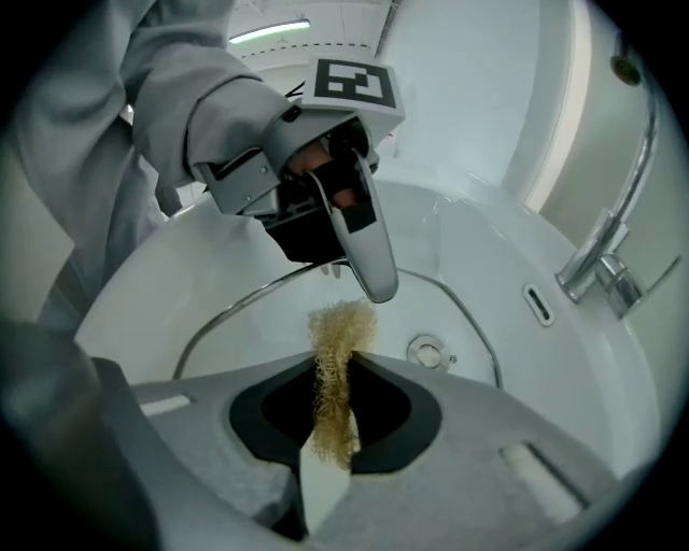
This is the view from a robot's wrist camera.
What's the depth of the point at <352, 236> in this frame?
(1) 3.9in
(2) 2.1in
1
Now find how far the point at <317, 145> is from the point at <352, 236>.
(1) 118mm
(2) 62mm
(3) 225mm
2
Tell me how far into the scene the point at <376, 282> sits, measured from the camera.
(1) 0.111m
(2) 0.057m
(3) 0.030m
1
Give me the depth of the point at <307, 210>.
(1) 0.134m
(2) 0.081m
1
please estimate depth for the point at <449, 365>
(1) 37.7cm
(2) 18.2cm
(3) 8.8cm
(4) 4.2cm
2
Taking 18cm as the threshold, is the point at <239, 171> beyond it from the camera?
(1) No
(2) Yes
1
